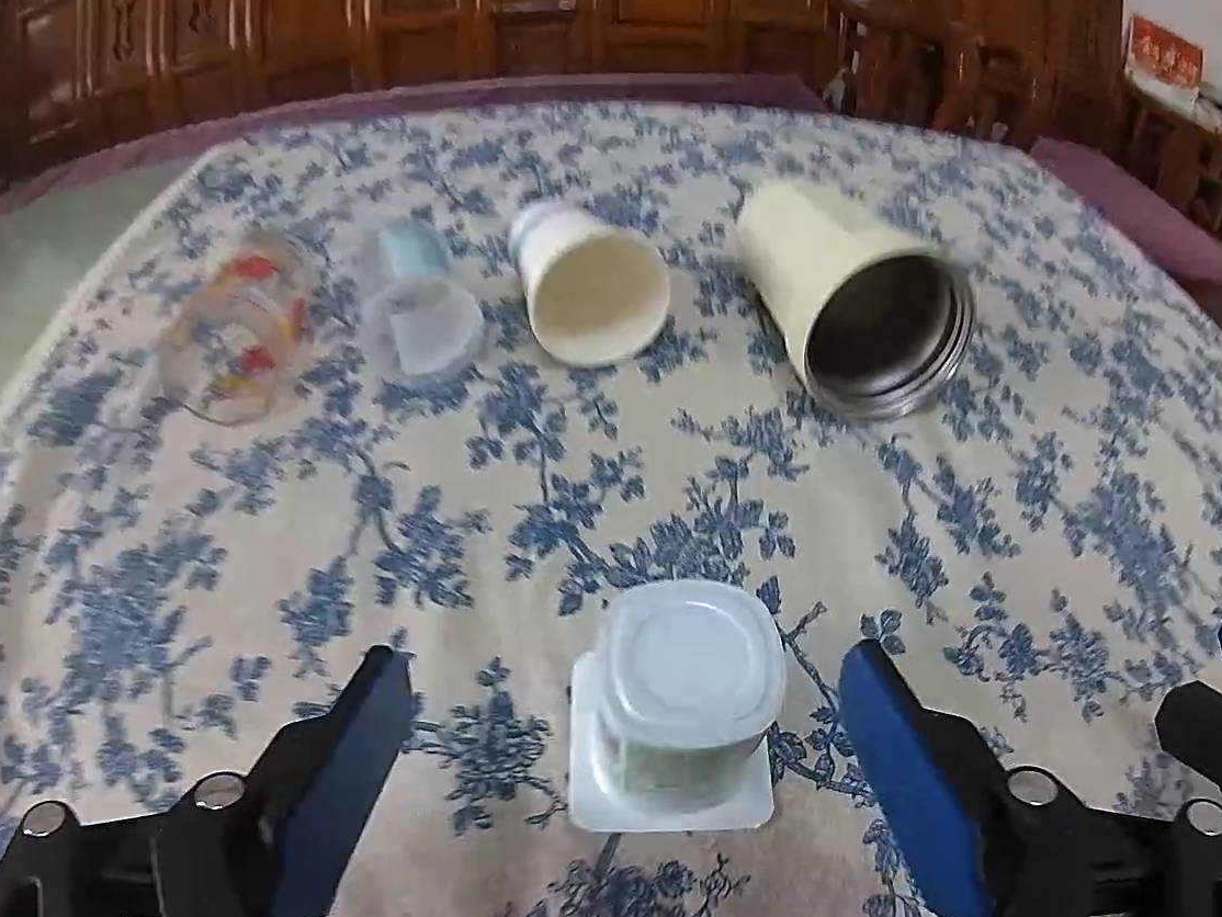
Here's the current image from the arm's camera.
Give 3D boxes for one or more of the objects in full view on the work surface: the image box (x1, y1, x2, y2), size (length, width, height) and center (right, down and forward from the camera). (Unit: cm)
1. white plastic container: [570, 580, 785, 831], [6.1, 5.5, 6.2], [2.0, 7.0, 17.9] cm

